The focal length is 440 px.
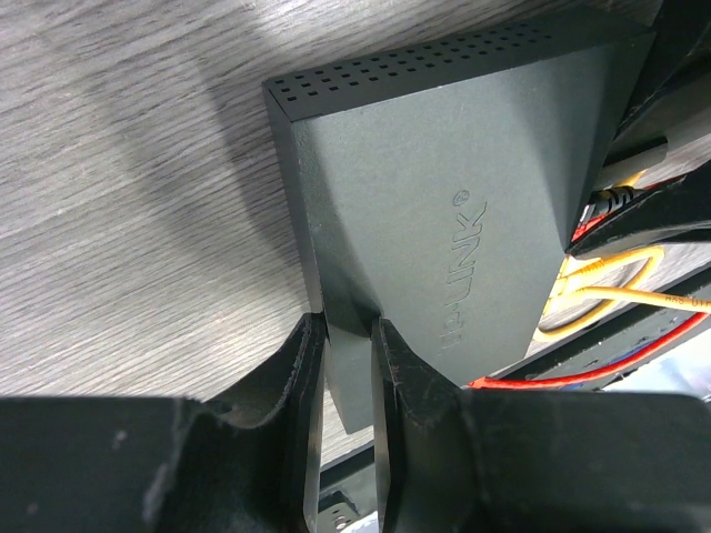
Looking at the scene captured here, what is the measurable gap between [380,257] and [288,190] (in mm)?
33

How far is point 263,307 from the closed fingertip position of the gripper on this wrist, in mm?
32

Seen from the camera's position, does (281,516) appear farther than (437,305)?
No

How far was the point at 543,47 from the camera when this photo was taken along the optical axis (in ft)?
0.353

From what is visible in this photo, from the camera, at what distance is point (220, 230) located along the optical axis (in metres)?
0.129

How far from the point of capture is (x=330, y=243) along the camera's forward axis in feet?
0.386

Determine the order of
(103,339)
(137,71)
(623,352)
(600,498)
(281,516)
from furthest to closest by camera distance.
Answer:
(623,352) > (103,339) > (137,71) > (281,516) > (600,498)

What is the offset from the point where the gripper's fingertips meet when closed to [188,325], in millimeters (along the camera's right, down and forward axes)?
(-55, 1, 0)

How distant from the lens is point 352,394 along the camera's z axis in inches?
6.94

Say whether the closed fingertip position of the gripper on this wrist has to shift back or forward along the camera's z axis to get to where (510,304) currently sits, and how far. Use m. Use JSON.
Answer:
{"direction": "forward", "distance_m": 0.026}

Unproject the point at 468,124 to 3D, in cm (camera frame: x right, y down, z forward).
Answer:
(2.8, -3.6, 10.8)

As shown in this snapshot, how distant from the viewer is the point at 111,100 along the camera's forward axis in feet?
0.310

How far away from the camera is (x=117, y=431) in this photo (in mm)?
32

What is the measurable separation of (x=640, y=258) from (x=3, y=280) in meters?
0.270

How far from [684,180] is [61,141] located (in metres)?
0.158

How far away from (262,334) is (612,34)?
14.5 cm

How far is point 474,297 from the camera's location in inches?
6.37

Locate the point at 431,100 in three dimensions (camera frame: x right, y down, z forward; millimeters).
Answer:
(17, -38, 99)

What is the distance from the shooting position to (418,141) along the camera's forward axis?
10.6cm

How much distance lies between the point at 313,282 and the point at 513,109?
0.245 ft

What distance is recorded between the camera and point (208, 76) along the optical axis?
0.324ft

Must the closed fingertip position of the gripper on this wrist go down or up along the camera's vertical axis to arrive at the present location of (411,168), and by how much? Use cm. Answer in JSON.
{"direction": "up", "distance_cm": 4.4}

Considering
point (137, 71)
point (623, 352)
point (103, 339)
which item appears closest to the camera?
point (137, 71)

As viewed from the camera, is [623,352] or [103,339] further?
[623,352]

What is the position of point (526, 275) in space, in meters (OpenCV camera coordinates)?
(0.064, 0.003, 0.166)

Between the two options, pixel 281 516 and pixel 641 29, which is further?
pixel 641 29

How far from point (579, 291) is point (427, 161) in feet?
0.466
